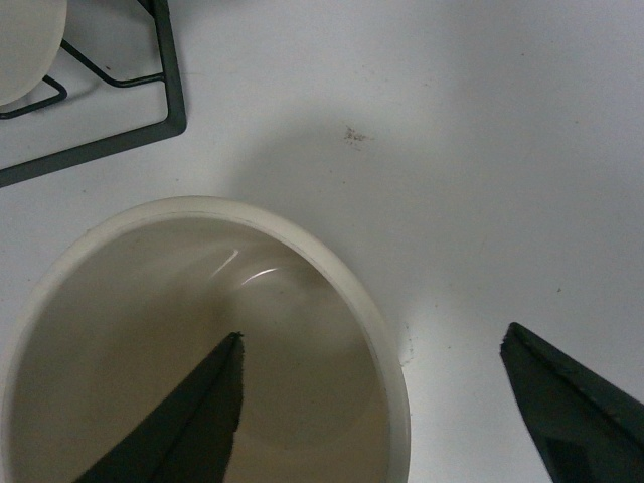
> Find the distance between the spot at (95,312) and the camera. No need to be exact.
0.11 meters
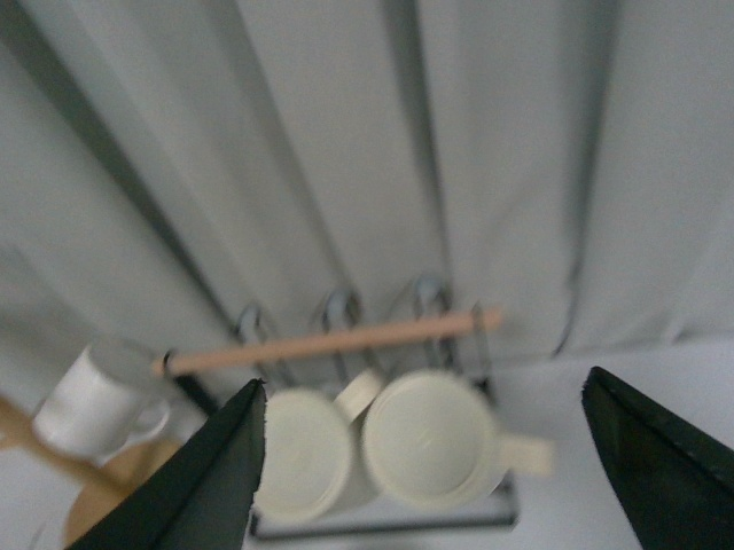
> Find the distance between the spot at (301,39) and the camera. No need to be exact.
0.21 meters
